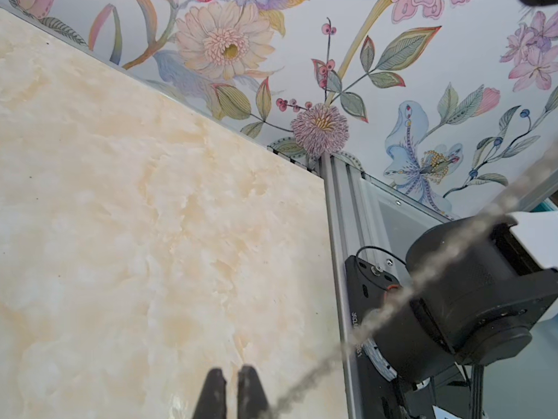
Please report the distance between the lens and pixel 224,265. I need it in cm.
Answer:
33.8 cm.
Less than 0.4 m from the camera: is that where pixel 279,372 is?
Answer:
Yep.
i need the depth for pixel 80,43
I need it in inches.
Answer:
20.0 in.
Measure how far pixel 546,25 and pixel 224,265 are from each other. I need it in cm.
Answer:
49.7 cm.
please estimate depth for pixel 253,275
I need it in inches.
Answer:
13.8 in.
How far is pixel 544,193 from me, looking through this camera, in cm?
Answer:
62.0 cm.
